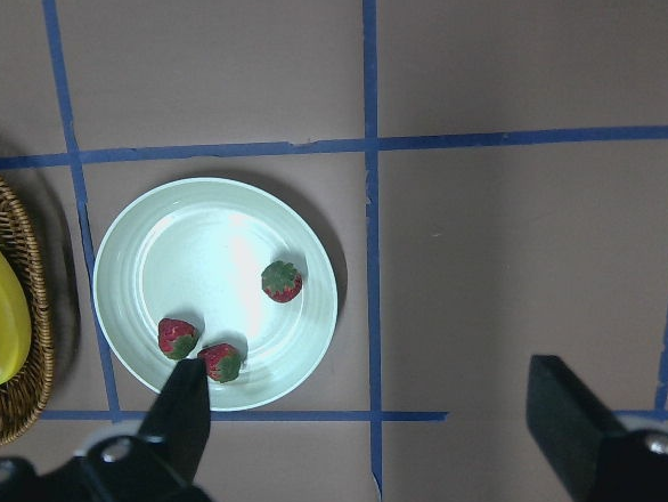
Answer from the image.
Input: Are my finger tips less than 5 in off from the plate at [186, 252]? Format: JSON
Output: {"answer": false}
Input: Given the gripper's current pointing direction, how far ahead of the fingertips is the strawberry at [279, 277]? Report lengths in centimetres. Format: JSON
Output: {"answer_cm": 24.3}
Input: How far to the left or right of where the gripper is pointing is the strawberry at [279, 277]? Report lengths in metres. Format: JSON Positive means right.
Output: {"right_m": -0.054}
